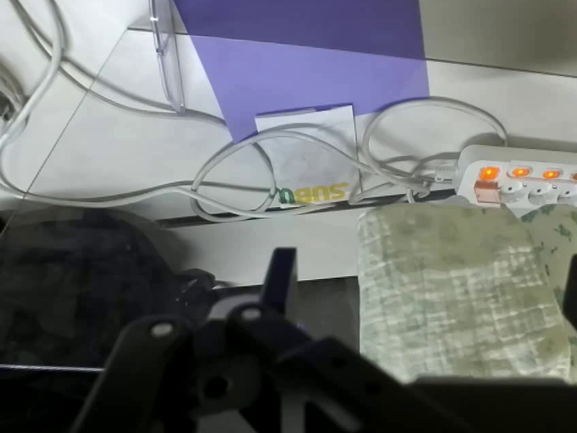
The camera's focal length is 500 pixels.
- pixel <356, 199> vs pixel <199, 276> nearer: Pixel <356, 199>
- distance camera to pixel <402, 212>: 33.5 centimeters
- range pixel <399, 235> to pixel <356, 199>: 38.1 centimeters
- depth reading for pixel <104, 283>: 75.6 centimeters
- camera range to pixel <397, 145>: 66.2 centimeters
